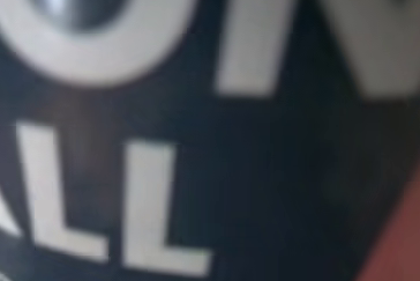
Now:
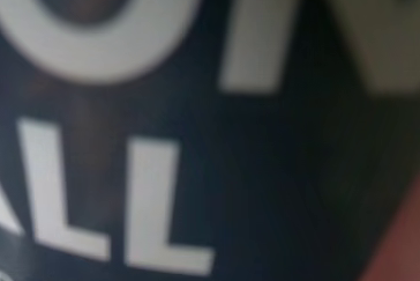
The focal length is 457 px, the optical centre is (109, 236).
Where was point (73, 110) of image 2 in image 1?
moved
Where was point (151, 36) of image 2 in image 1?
moved
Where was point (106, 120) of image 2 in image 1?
moved
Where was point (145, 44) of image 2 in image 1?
moved
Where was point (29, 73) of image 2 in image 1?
moved
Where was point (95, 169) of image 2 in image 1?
moved
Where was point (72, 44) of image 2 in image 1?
moved
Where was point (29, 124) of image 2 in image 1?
moved
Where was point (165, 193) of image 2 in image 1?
moved
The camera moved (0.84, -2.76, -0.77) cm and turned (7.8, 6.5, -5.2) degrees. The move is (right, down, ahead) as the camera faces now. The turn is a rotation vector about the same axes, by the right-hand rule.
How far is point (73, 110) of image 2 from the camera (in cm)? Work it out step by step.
Match in image 1: it moved, so can't triangulate
Depth ≈ 3.5 cm
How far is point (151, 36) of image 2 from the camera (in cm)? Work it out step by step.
Match in image 1: it moved, so can't triangulate
Depth ≈ 3.0 cm
